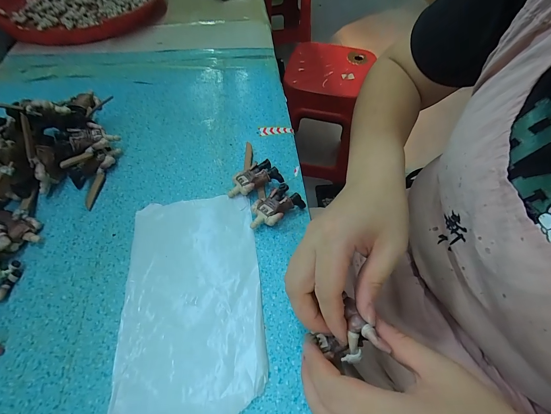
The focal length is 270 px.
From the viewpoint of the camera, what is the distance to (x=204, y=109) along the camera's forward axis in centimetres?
36.9

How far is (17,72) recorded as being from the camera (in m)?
0.395

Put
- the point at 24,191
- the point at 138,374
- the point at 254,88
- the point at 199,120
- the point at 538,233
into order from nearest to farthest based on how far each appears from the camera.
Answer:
the point at 538,233, the point at 138,374, the point at 24,191, the point at 199,120, the point at 254,88

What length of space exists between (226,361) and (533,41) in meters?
0.323

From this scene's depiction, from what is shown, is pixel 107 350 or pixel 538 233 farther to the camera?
pixel 107 350

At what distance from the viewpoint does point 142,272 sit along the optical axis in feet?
0.807

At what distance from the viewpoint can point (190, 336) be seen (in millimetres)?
221

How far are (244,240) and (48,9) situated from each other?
1.803 ft

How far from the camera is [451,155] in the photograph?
236mm

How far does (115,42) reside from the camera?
0.441 m

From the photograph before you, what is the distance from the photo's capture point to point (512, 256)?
0.591ft

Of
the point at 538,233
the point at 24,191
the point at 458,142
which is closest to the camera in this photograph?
the point at 538,233

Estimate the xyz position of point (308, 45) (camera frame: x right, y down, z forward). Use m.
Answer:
(0.118, -0.581, 0.962)

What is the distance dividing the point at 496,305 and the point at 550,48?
18.1 centimetres

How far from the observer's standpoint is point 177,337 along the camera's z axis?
220mm

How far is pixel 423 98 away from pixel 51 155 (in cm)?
43.1

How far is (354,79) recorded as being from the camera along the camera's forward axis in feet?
3.022

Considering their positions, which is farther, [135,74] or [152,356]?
[135,74]

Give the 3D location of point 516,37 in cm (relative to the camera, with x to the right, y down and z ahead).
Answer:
(17.6, -12.3, 19.4)

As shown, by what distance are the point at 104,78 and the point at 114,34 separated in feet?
0.352

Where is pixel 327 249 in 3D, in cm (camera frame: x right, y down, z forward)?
(3.5, 2.9, 18.0)

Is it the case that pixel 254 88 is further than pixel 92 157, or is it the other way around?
pixel 254 88

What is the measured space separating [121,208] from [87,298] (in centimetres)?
9.4
